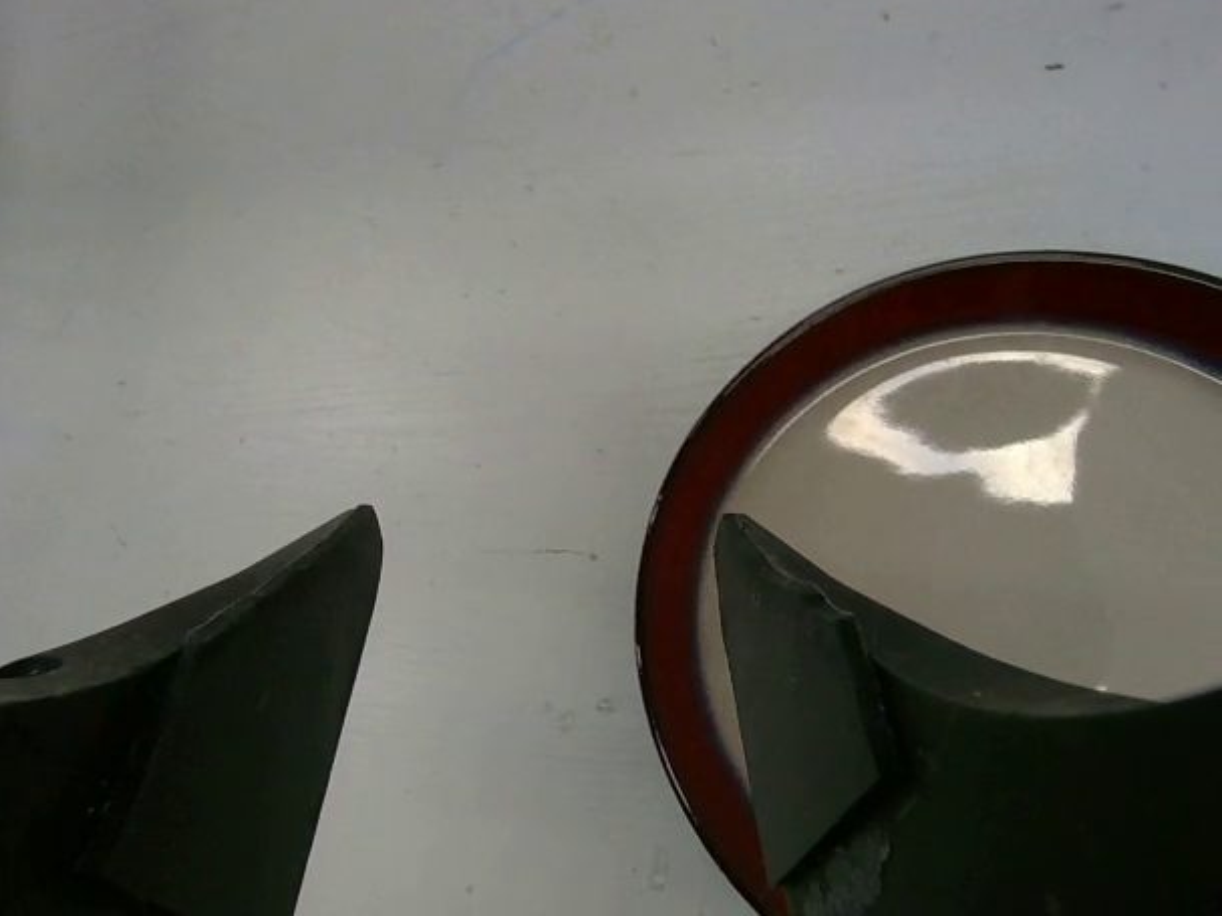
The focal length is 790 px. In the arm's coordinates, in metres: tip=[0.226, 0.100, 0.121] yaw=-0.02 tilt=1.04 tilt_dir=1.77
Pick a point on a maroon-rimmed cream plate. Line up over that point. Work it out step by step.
Maroon-rimmed cream plate: pixel (983, 437)
Where the gripper would land: (661, 533)
Error right in the image ≈ 0.088 m
Error up in the image ≈ 0.027 m
Image right, in the arm's axes = (cos(yaw), sin(yaw)) = (cos(-0.02), sin(-0.02)) = (1.000, -0.020)
Image up, in the arm's axes = (-sin(yaw), cos(yaw)) = (0.020, 1.000)
Move = error right × image right + error up × image up = 0.088 × (1.000, -0.020) + 0.027 × (0.020, 1.000) = (0.089, 0.025) m
Goal = tip + move = (0.226, 0.100) + (0.089, 0.025) = (0.315, 0.125) m
Distance to move = √(0.089² + 0.025²) = 0.092 m
Already lined up (within 0.02 m)? 0.092 ≥ 0.02, so no
